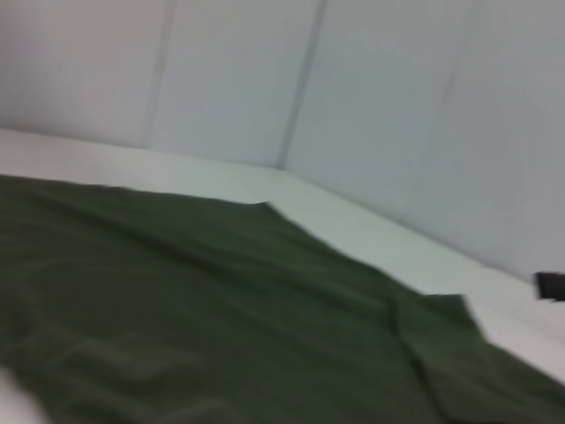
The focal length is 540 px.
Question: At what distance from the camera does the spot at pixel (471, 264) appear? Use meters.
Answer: Maybe 0.966 m.

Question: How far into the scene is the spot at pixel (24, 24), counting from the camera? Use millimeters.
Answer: The depth is 911 mm.

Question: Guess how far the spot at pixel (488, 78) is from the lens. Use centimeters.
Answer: The camera is 100.7 cm from the spot at pixel (488, 78).

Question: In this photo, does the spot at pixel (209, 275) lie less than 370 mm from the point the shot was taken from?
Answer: no

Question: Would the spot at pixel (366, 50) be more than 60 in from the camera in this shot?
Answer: no

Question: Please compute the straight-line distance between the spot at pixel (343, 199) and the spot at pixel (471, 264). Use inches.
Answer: approx 13.6 in

